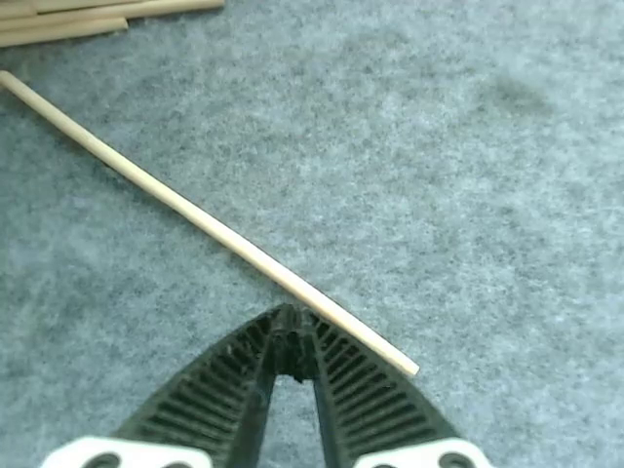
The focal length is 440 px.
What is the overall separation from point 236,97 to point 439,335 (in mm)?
116

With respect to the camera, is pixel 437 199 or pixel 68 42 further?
pixel 68 42

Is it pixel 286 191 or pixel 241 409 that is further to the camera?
pixel 286 191

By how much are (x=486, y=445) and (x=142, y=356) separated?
114 mm

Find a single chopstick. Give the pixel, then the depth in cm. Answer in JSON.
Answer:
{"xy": [195, 217], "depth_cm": 15.6}

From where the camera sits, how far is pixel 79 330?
150 mm

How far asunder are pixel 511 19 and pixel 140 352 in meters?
0.187

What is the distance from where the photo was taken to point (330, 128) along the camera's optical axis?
0.166 metres

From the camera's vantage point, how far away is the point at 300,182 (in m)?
0.161

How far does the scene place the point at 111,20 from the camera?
18.1 centimetres

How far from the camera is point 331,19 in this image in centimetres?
17.8

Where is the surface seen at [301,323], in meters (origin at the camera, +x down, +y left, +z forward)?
(0.024, 0.006, 0.116)

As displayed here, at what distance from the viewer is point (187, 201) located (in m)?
0.158

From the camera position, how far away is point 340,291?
0.151 m

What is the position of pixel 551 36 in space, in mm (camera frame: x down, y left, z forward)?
(-78, -90, 173)

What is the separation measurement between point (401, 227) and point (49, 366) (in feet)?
0.421

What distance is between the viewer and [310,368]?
0.106 m
